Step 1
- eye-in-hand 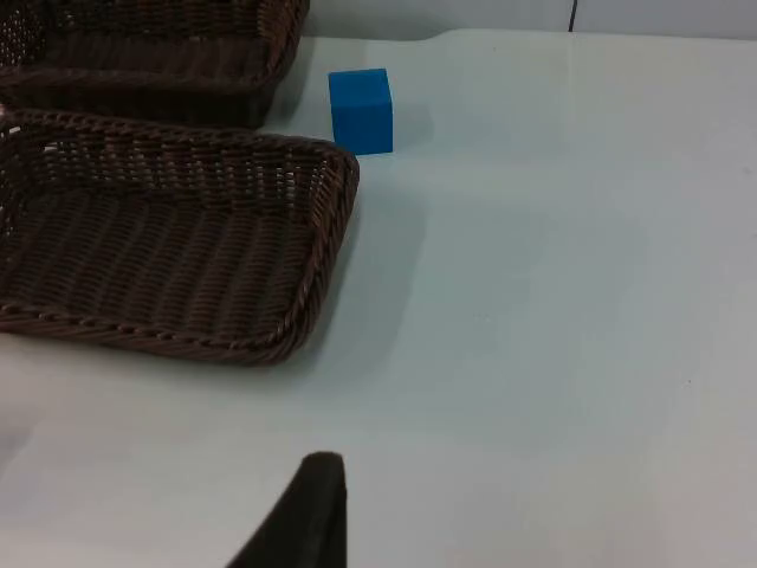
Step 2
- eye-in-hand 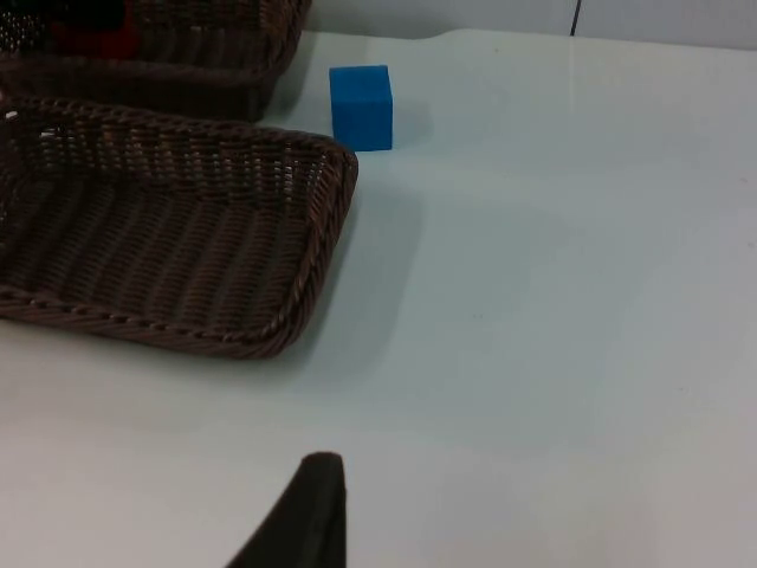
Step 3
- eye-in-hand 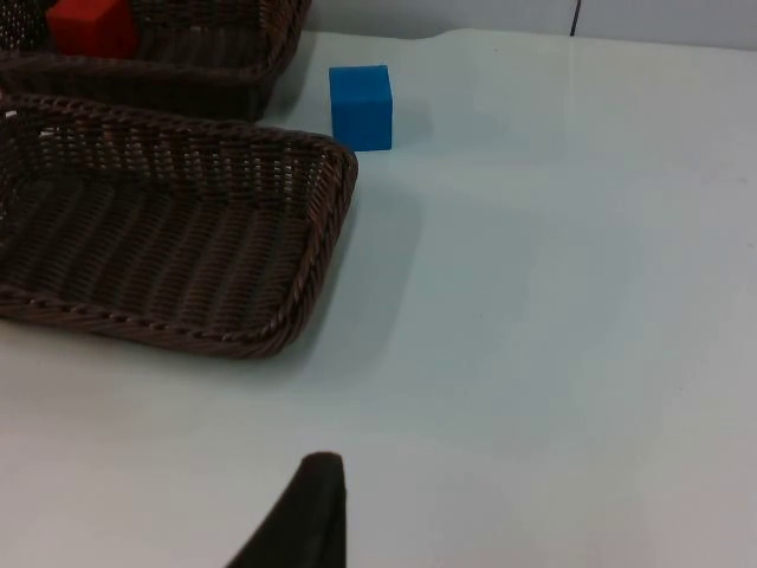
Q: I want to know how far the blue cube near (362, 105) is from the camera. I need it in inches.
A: 22.5 in
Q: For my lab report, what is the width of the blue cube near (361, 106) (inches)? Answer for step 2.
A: 2.0 in
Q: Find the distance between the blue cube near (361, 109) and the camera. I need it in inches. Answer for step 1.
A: 22.5 in
